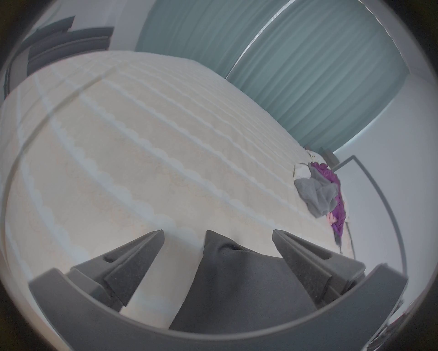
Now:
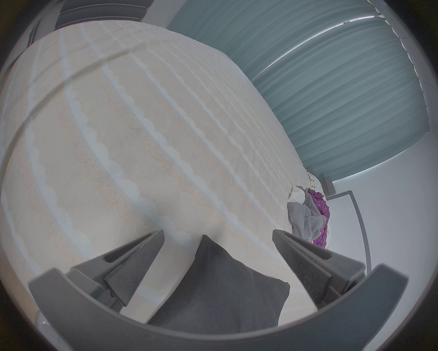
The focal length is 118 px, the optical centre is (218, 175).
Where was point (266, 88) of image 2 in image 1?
[243, 81]
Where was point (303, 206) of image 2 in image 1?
[311, 180]
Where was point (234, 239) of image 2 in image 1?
[245, 226]
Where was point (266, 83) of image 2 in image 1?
[241, 77]
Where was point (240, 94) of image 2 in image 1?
[217, 92]
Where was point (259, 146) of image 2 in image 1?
[248, 133]
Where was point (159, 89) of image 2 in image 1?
[136, 102]
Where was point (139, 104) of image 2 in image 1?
[119, 118]
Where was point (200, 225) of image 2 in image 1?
[204, 218]
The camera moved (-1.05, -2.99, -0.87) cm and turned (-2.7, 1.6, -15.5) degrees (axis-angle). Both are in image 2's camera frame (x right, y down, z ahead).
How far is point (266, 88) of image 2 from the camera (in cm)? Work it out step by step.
Same point in image 1: (243, 81)
Lens distortion: too large to triangulate
Depth by eye ≈ 107.2 cm
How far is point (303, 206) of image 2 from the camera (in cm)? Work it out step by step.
Same point in image 1: (311, 180)
Lens distortion: too large to triangulate
Depth by eye ≈ 37.4 cm
